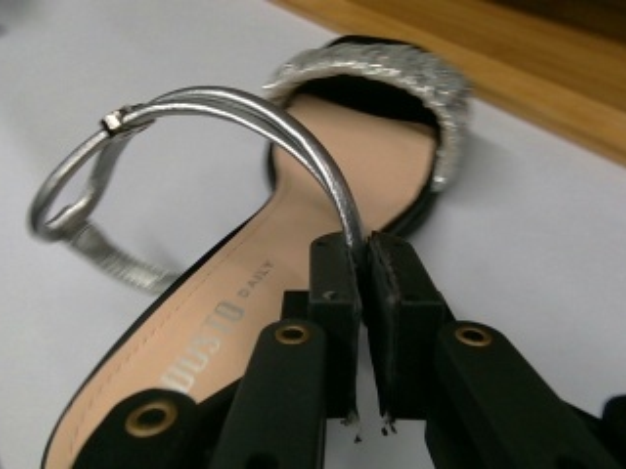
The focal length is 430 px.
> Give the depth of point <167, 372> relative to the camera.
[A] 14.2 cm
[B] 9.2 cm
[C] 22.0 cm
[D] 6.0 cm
B
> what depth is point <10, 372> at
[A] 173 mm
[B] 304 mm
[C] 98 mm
A
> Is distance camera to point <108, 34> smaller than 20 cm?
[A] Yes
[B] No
B
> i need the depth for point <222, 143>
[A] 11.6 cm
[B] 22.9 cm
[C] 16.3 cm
B
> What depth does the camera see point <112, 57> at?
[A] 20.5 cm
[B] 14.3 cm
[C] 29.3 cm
C
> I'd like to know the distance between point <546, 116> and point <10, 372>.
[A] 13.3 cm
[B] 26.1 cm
B
